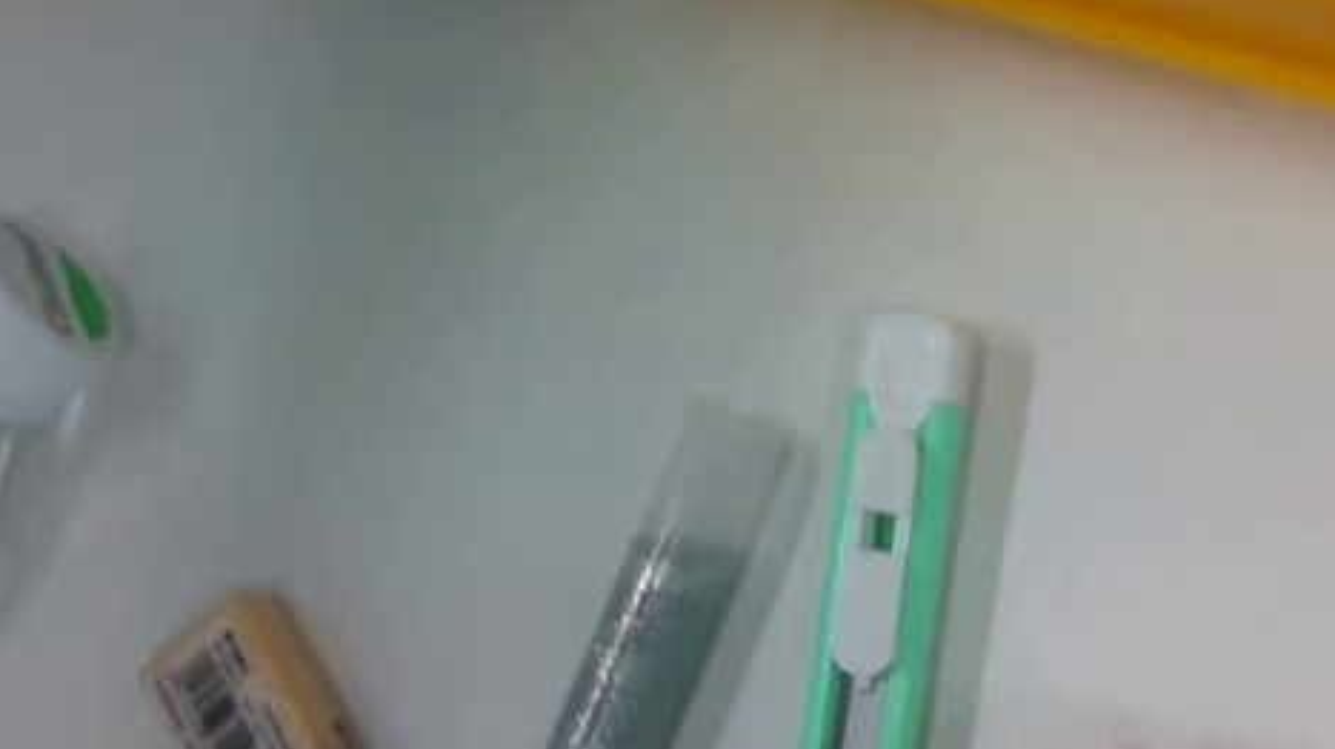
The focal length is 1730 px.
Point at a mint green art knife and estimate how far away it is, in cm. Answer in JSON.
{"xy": [907, 427], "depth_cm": 23.7}
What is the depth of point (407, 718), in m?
0.26
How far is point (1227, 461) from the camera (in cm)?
23.0
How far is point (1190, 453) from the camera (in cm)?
23.3
